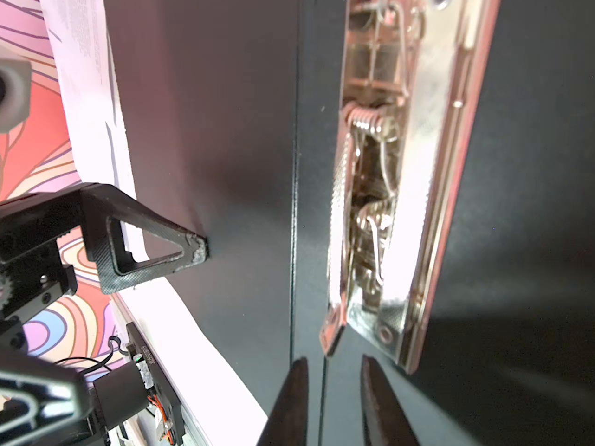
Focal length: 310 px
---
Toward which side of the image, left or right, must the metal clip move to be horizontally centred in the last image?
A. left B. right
A
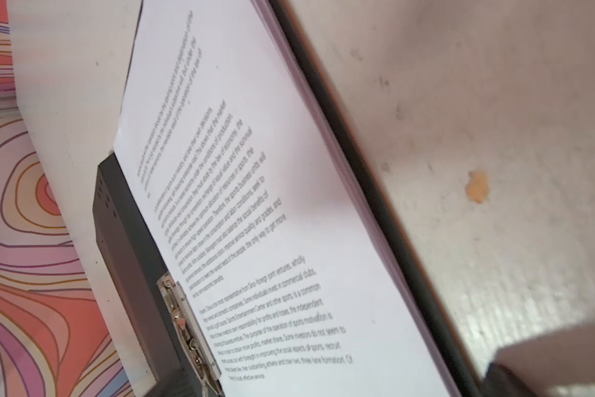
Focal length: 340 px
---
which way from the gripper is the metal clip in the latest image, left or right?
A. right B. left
B
